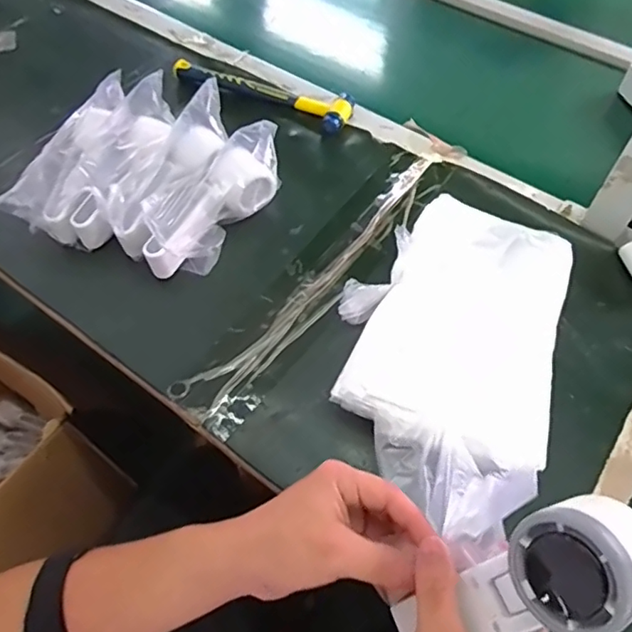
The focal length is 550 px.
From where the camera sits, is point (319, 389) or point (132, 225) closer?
point (319, 389)

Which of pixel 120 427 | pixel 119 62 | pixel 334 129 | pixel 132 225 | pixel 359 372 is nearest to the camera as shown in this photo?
pixel 359 372

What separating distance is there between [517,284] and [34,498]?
711mm

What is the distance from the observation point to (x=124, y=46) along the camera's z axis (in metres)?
0.769

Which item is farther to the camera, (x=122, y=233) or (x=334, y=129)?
(x=334, y=129)

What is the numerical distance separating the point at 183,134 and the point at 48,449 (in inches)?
19.66

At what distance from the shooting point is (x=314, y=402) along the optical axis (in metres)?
0.487

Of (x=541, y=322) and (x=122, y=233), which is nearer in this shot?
(x=541, y=322)

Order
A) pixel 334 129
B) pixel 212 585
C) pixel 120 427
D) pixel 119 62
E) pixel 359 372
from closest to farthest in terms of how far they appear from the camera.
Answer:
pixel 212 585 → pixel 359 372 → pixel 334 129 → pixel 119 62 → pixel 120 427

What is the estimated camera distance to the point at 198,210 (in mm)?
551

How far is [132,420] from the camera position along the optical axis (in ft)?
3.413

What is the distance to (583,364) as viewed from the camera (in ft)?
1.673

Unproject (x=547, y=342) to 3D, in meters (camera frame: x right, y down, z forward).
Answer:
(0.203, 0.023, 0.483)

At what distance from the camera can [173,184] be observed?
0.559 meters

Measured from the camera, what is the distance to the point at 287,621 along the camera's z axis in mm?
556

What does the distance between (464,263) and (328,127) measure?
276 millimetres

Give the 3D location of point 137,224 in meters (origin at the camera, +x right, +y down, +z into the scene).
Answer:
(-0.176, -0.091, 0.546)

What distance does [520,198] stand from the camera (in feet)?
2.011

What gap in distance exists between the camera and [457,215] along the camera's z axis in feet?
1.731

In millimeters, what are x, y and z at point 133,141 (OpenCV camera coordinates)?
(-189, -180, 572)

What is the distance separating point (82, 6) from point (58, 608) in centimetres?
81.2

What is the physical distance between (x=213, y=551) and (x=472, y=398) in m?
0.237

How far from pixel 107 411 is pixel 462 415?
0.777 meters
